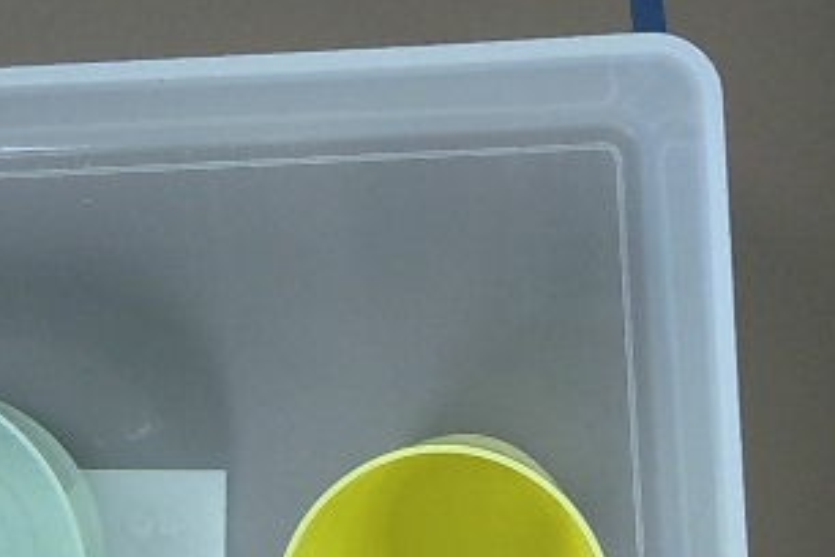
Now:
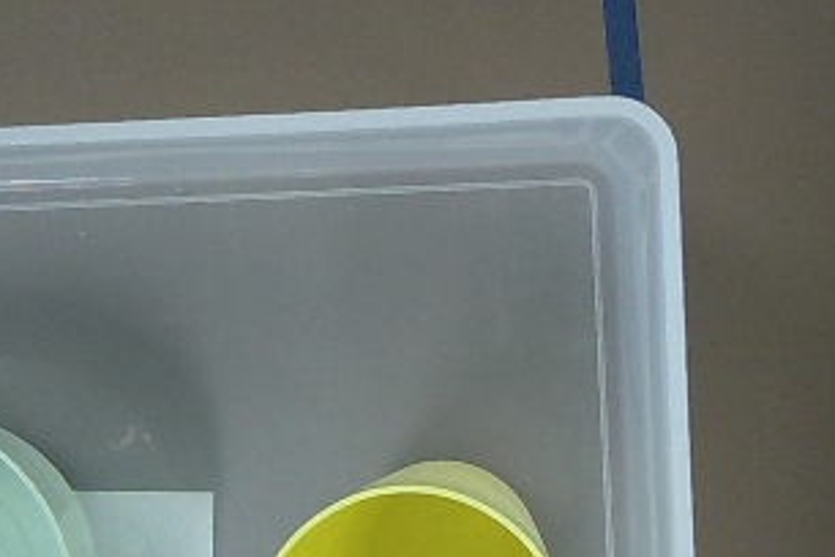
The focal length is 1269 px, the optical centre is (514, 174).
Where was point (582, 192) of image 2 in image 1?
[607, 156]
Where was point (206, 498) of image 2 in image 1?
[218, 476]
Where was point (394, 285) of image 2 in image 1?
[413, 253]
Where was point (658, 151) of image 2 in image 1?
[702, 89]
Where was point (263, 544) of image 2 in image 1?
[278, 524]
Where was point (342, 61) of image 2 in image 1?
[358, 23]
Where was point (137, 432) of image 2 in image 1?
[146, 408]
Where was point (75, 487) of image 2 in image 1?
[80, 465]
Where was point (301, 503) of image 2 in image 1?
[317, 480]
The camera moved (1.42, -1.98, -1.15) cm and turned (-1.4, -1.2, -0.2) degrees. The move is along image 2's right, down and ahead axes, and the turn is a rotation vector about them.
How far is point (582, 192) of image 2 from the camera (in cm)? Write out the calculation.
Match in image 1: (607, 156)
Lens distortion: small
With the camera's turn undone = (607, 156) rotated by (1.4, 1.2, 0.2) degrees = (634, 125)
Parallax in y = 125 - 192 = -67 px
Pixels from centre = 125 - 174 = -49 px
Depth = (focal length * move down - pixels from centre * move ahead) / parallax = (1269 * (-1.98) - (-49) * (-1.15)) / (-67) = (-2512.62 - 56.35) / (-67) = -2568.97 / (-67) = 38.3 cm
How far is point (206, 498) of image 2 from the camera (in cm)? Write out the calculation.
Match in image 1: (218, 476)
Lens distortion: small
With the camera's turn undone = (218, 476) rotated by (1.4, 1.2, 0.2) degrees = (246, 441)
Parallax in y = 441 - 498 = -57 px
Pixels from centre = 441 - 174 = 267 px
Depth = (focal length * move down - pixels from centre * move ahead) / parallax = (1269 * (-1.98) - 267 * (-1.15)) / (-57) = (-2512.62 - (-307.05)) / (-57) = -2205.57 / (-57) = 38.7 cm
